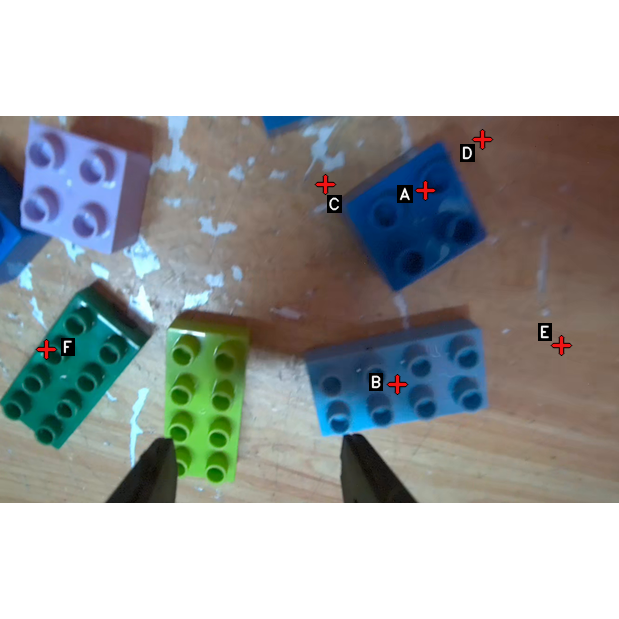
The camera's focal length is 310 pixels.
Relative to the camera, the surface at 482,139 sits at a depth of 11 centimetres.
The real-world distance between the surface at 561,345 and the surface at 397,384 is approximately 7 centimetres.
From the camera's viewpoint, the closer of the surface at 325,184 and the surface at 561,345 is the surface at 325,184.
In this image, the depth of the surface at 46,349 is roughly 11 centimetres.
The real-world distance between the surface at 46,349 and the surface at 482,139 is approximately 18 centimetres.
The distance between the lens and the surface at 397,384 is 13 centimetres.
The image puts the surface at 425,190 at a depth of 9 centimetres.
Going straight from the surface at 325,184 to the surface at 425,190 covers 3 centimetres.
